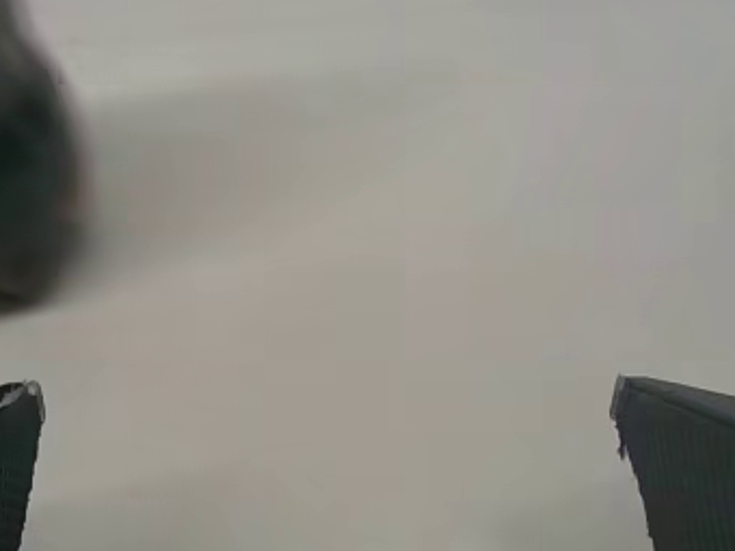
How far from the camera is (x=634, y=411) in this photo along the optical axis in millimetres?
102

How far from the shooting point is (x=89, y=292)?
16.7 cm

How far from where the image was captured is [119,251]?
177 mm

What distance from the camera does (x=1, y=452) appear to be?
0.084 m

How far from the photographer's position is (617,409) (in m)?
0.105

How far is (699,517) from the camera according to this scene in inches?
3.46

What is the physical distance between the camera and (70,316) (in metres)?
0.160
